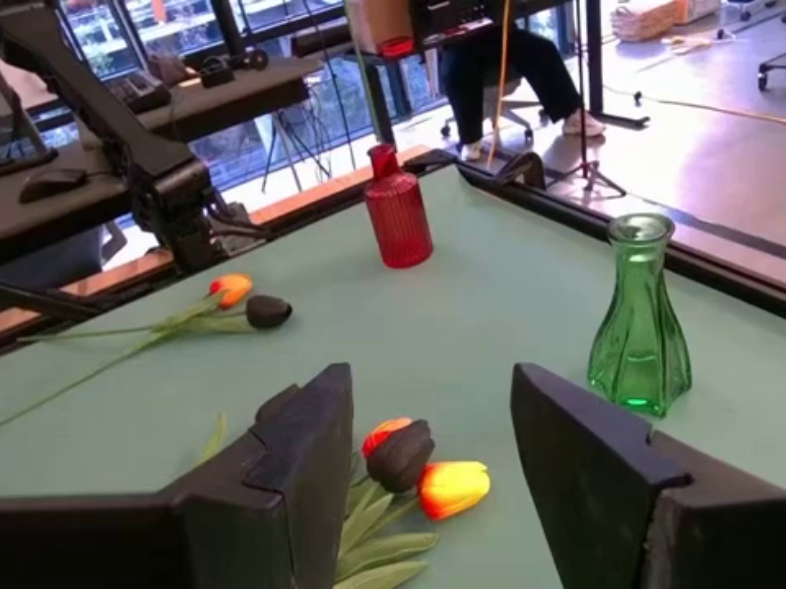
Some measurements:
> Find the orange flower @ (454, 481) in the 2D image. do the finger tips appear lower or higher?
higher
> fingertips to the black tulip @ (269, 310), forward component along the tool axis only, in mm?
approx. 396mm
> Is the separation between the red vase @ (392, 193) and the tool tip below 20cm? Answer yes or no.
no
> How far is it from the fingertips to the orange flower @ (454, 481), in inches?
approx. 8.9in
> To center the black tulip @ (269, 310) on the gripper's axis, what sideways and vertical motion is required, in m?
left: 0.136m, down: 0.146m
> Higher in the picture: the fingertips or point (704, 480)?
the fingertips
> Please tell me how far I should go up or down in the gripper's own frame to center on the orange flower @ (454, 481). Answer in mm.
down: 159mm
